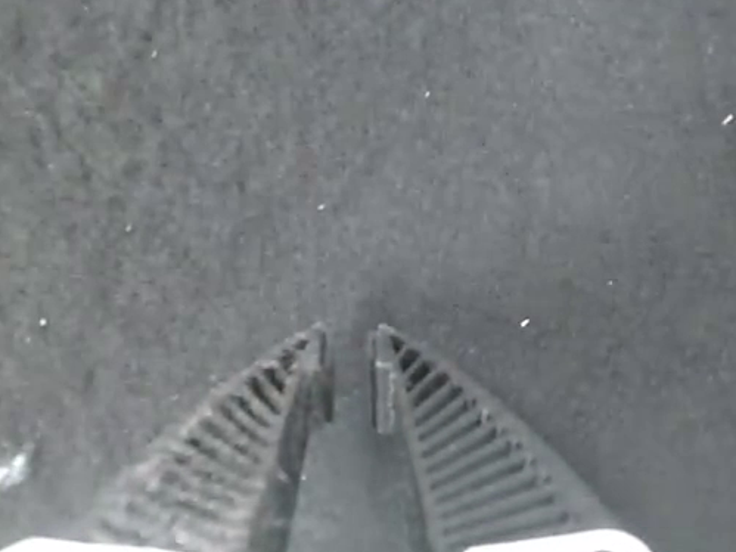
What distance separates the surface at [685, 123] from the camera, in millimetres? 129 millimetres.
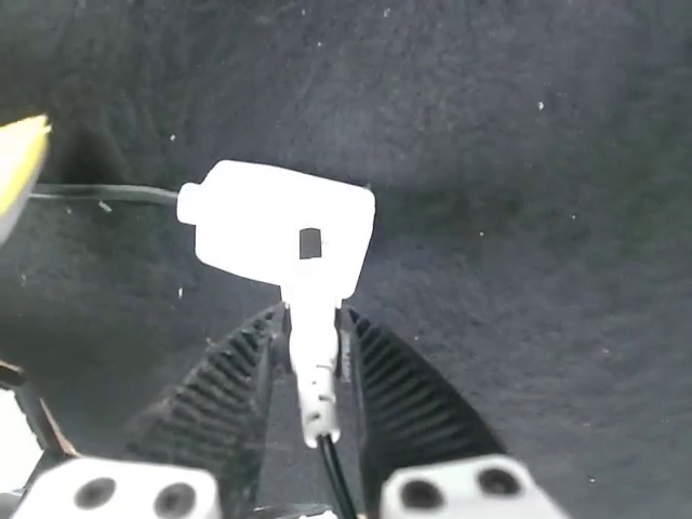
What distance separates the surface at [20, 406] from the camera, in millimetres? 213 millimetres.
